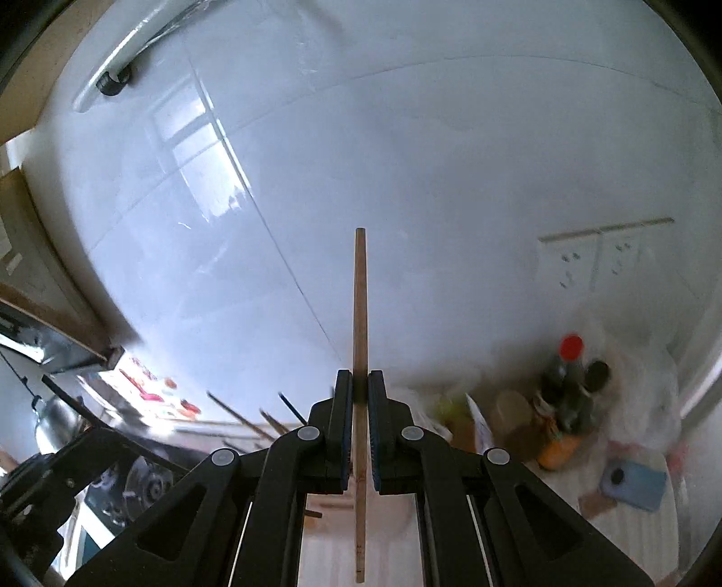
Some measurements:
The 3D distance between the point at (394, 313) and the point at (222, 190) comes to 9 inches.
Along the camera's viewing axis, the point at (509, 183) is 8 inches out.
The z-distance from the camera to the point at (559, 315) is 12 inches.
